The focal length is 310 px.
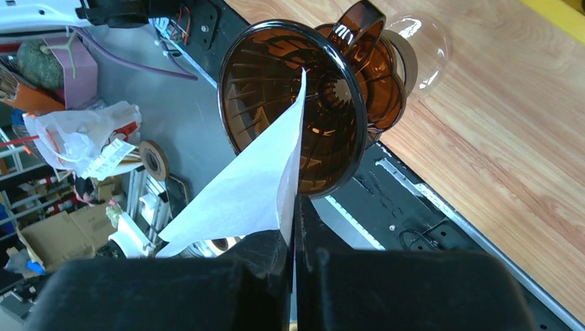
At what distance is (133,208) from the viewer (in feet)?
3.119

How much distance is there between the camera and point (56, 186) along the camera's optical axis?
3.540 m

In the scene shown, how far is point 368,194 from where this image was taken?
41.8 cm

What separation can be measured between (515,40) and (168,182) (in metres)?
0.695

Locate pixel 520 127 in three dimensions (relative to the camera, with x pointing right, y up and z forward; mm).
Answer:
(215, 36, 287)

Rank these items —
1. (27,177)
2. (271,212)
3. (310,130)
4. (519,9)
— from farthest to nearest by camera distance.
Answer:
(27,177)
(519,9)
(310,130)
(271,212)

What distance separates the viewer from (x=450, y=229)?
363 mm

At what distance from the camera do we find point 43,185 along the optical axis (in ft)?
11.338

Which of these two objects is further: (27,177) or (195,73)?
(27,177)

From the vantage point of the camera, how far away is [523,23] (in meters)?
0.256

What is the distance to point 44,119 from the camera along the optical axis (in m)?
0.591

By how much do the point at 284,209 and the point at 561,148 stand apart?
0.968ft

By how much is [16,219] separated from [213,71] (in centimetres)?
385.4

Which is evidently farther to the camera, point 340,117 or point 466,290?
point 340,117

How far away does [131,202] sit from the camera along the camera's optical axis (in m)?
0.937

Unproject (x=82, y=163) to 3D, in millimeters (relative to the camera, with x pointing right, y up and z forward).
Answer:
(-421, 4, 620)

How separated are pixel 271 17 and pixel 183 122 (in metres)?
0.310
